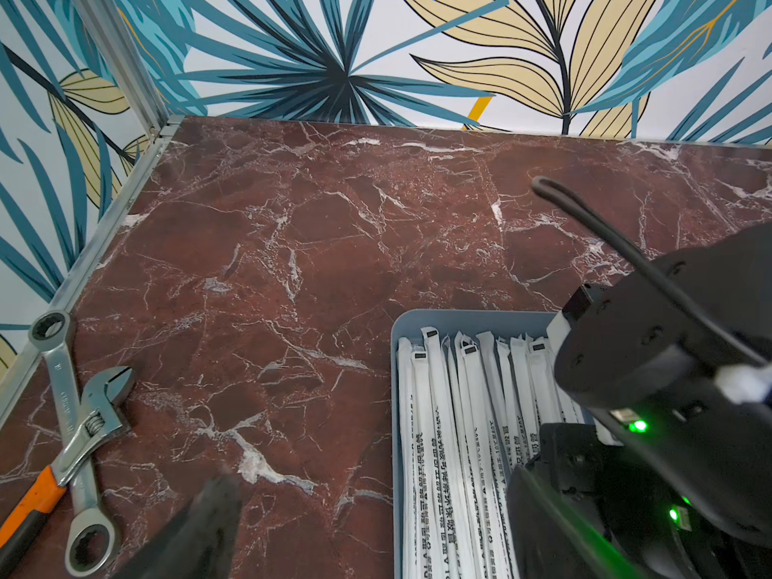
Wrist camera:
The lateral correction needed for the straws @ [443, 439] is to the right.
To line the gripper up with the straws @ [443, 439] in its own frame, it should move 5.8 cm to the right and 13.5 cm down.
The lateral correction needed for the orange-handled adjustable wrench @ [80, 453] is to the left.
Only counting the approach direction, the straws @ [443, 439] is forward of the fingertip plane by 13.4 cm.
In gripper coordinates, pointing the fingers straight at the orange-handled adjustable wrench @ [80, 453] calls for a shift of 23.1 cm to the left and 13.5 cm down.
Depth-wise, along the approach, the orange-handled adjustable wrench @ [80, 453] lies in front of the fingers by 12.2 cm.
